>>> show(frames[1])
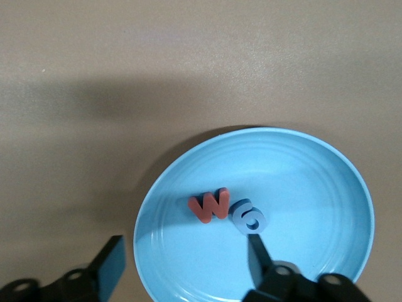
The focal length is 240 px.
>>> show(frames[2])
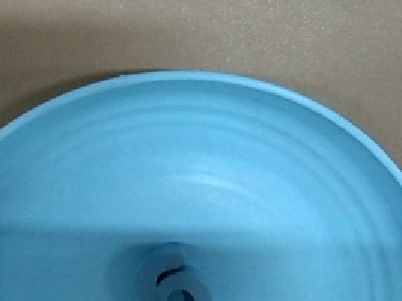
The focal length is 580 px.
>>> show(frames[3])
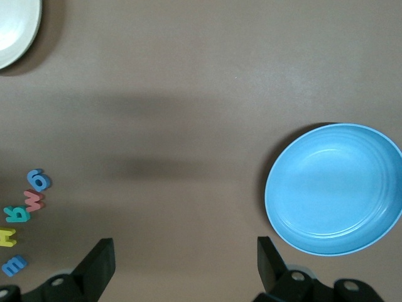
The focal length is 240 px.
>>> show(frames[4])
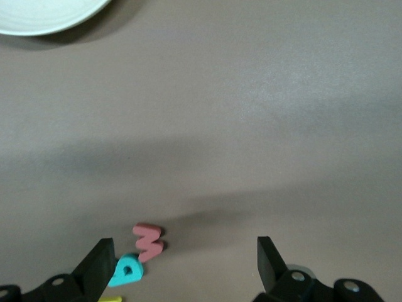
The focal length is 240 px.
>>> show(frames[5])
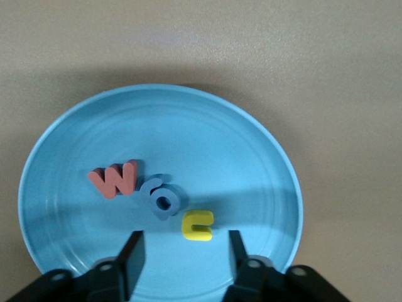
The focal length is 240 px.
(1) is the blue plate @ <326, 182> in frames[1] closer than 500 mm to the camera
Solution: yes
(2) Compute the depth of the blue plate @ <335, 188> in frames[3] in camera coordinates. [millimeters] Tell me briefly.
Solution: Approximately 358 mm.
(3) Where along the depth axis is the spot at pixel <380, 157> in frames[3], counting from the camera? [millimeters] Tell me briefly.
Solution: Estimated at 339 mm.
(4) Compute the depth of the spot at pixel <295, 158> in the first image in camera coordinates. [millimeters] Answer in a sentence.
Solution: I'd say 199 mm.
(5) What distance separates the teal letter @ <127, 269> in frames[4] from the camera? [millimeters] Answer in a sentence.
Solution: I'd say 231 mm.
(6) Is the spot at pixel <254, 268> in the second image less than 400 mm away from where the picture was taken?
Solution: yes
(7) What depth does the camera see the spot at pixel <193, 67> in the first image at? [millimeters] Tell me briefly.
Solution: About 182 mm from the camera.
